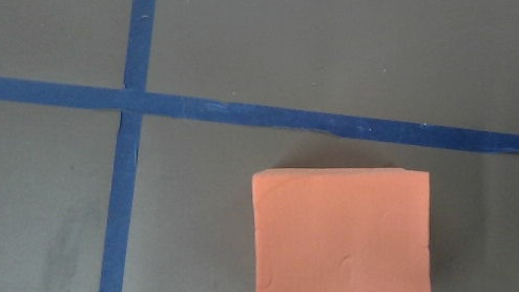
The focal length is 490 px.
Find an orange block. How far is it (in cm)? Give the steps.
Position in the image: (341, 233)
Edge pixels: (256, 268), (427, 265)
Size in pixels = sqrt((427 - 256)^2 + (268 - 265)^2) = 171 px
Physical size: about 5.5 cm
Distance = focal length * physical size / size in pixels = 490 * 5.5 / 171 = 15.8 cm
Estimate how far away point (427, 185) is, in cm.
15.8
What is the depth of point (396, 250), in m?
0.157
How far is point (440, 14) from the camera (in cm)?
21.5
